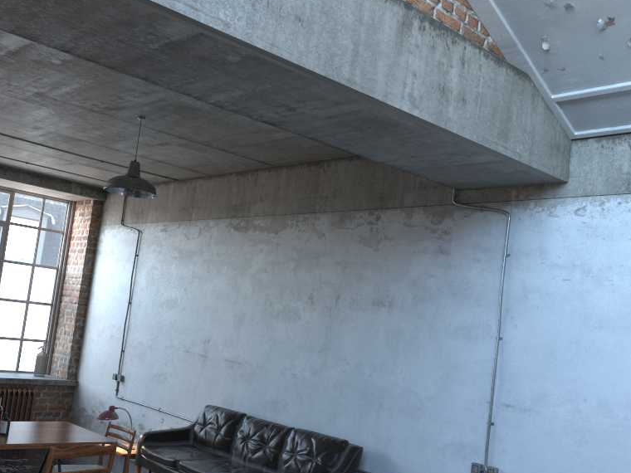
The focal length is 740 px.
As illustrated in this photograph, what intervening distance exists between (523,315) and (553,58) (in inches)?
79.7

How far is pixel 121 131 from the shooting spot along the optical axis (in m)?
8.02

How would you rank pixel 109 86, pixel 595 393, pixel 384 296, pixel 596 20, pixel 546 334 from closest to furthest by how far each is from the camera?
1. pixel 596 20
2. pixel 595 393
3. pixel 546 334
4. pixel 109 86
5. pixel 384 296

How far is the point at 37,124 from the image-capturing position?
821 cm

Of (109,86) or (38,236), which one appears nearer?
(109,86)

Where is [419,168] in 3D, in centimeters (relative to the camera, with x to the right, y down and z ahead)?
(85, -55, 596)

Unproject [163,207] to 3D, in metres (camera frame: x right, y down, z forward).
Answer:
(-2.14, -0.40, 10.59)

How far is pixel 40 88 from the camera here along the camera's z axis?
6.78 meters

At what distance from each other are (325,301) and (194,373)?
2509 millimetres

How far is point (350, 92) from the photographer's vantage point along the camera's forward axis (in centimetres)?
431

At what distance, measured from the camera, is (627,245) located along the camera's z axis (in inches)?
209

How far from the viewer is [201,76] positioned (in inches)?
172

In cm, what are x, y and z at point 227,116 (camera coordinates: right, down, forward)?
(-81, -111, 690)

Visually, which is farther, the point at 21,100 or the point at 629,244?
the point at 21,100

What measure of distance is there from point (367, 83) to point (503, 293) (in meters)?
2.55

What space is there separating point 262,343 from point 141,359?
8.95ft

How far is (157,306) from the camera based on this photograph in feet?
33.7

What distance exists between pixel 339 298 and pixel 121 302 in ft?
15.5

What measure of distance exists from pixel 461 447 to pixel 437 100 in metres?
3.03

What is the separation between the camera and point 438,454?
627 centimetres

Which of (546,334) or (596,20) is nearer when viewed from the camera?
(596,20)

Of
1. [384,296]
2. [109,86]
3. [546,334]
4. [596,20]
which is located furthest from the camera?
[384,296]

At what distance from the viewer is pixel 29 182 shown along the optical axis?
11.3 metres
